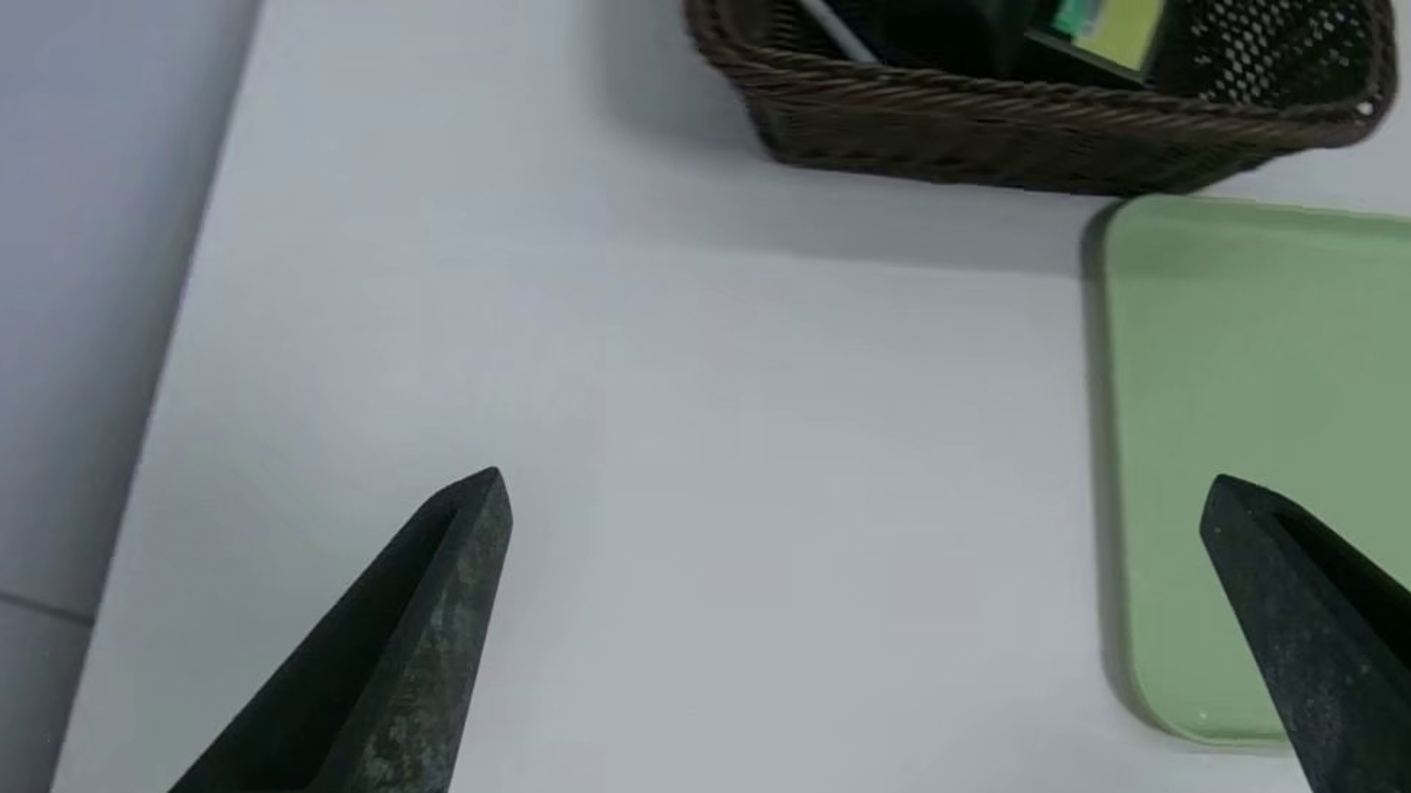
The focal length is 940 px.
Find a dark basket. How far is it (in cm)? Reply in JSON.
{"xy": [1278, 67], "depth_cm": 43.7}
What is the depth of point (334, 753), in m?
0.075
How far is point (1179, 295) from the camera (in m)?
0.459
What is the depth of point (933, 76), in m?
0.363
